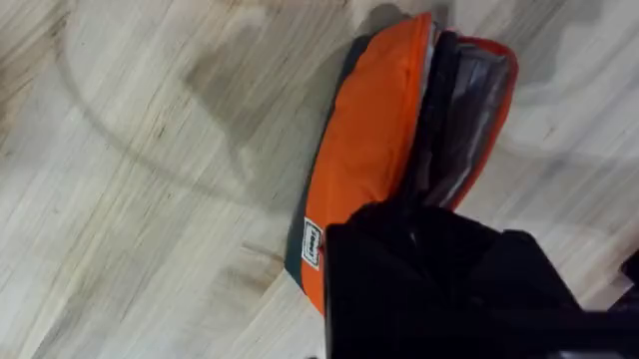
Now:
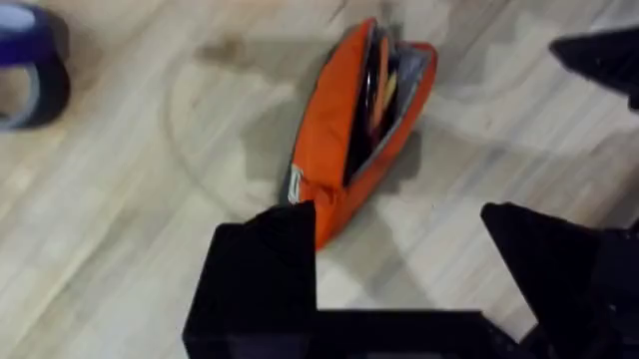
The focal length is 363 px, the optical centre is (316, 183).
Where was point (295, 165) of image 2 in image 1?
[309, 219]
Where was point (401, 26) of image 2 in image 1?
[450, 3]
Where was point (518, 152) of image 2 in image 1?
[581, 162]
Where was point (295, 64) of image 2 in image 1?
[298, 68]
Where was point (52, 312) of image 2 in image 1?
out of view
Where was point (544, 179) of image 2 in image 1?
[606, 192]
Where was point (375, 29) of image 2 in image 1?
[434, 26]
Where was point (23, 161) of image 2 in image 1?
out of view
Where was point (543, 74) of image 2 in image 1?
[628, 60]
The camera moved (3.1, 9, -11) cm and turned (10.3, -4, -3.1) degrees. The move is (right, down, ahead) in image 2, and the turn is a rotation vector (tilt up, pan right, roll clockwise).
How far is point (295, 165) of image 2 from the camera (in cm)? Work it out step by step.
Match in image 1: (309, 219)
Lens distortion: small
With the camera's turn undone = (309, 219) rotated by (-10.3, 4, 3.1) degrees = (331, 287)
Parallax in y = 287 - 165 = 122 px
Pixels from centre = 287 - 183 = 104 px
Depth = (focal length * move down - pixels from centre * move ahead) / parallax = (363 * 9 - 104 * (-11)) / 122 = (3267 - (-1144)) / 122 = 4411 / 122 = 36.2 cm
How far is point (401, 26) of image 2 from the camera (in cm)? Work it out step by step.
Match in image 1: (450, 3)
Lens distortion: small
With the camera's turn undone = (450, 3) rotated by (-10.3, 4, 3.1) degrees = (477, 82)
Parallax in x = 477 - 401 = 76 px
Pixels from centre = 477 - 316 = 161 px
Depth = (focal length * move right - pixels from centre * move ahead) / parallax = (363 * 3.1 - 161 * (-11)) / 76 = (1125.3 - (-1771)) / 76 = 2896.3 / 76 = 38.1 cm
